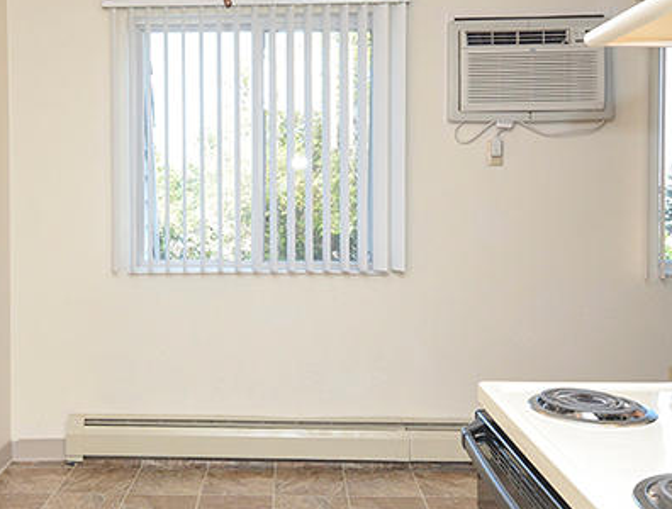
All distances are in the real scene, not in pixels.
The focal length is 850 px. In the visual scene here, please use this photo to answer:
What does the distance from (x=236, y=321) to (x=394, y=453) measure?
1009 mm

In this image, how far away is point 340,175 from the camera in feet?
14.3

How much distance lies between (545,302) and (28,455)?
9.01 feet

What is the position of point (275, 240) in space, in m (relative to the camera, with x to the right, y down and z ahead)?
(-0.32, -0.07, 4.31)

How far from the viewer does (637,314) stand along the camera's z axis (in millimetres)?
4544

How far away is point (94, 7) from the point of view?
418 cm

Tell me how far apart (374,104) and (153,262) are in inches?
53.9

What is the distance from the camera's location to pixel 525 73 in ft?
14.4

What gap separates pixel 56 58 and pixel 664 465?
3.68 m

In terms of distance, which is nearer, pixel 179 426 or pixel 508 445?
pixel 508 445

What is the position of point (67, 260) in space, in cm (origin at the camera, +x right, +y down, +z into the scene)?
(-141, 3, 424)

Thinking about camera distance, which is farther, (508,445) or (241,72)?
(241,72)

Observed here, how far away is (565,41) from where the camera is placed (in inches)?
174

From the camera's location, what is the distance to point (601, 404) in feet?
5.30

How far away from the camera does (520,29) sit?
440 cm

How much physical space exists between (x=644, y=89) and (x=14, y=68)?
10.3 feet

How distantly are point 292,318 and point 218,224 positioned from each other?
613 millimetres

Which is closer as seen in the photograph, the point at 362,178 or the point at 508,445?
the point at 508,445

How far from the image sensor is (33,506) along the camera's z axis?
3524 millimetres

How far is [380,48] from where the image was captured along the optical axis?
4321 millimetres

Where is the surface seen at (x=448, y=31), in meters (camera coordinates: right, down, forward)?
(0.53, -1.11, 4.40)
